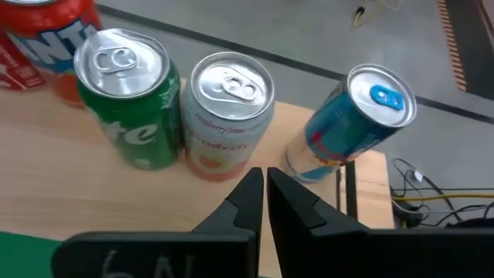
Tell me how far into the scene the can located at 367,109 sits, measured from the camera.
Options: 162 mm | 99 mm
162 mm
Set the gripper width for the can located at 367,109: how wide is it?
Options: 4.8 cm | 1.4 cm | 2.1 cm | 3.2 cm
4.8 cm
